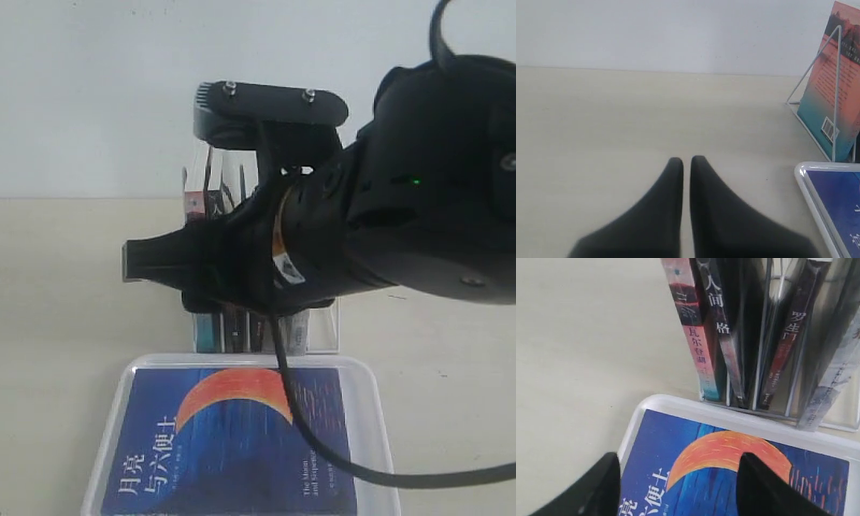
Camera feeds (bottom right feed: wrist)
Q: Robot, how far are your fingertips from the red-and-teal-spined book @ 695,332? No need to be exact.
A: 13 cm
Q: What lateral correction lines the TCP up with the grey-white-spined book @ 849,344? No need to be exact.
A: right 10 cm
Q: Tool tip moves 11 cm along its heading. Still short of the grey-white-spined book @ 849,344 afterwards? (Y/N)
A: N
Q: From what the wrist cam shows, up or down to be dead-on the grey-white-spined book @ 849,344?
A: up
